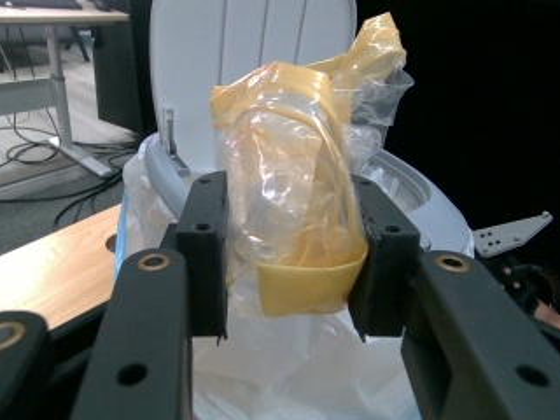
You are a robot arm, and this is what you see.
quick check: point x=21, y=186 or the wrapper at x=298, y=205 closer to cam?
the wrapper at x=298, y=205

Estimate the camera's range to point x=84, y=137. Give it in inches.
around 82.1 inches

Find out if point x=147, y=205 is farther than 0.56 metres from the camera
nope

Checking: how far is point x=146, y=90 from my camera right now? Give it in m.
around 1.760 metres

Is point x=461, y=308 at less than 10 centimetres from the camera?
yep

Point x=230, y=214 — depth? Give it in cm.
around 9.5 centimetres

